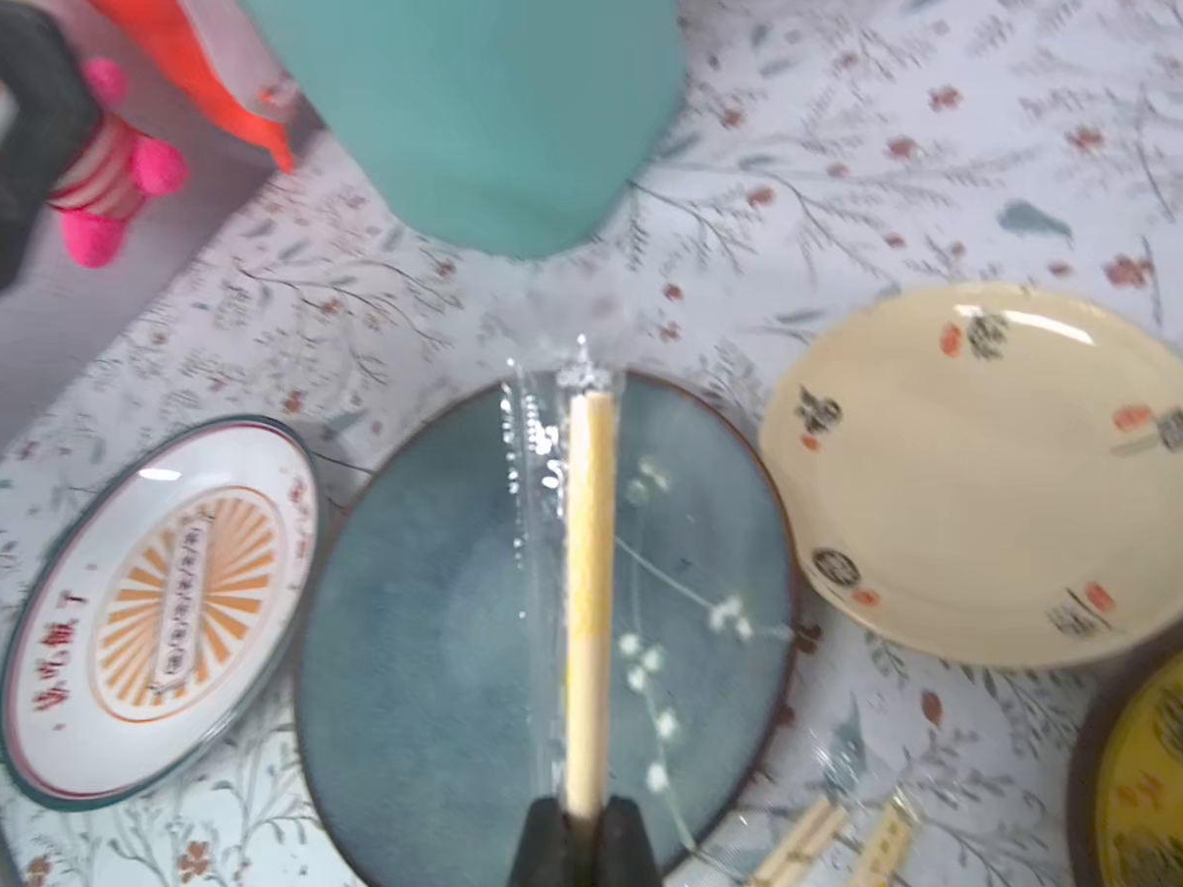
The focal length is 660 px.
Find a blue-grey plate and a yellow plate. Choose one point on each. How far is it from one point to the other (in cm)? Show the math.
Blue-grey plate: at (418, 648), depth ≈ 29.0 cm
Yellow plate: at (1000, 456), depth ≈ 25.4 cm
Gap across the image ≈ 24.6 cm
Depth gap = 29.0 - 25.4 = 3.6 cm
Distance = sqrt(gap across the image^2 + depth gap^2) = sqrt(24.6^2 + 3.6^2) = 24.9 cm
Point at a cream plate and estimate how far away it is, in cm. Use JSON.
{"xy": [150, 636], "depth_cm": 35.3}
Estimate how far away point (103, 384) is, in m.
0.512
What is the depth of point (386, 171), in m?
0.403
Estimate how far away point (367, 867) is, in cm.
23.3
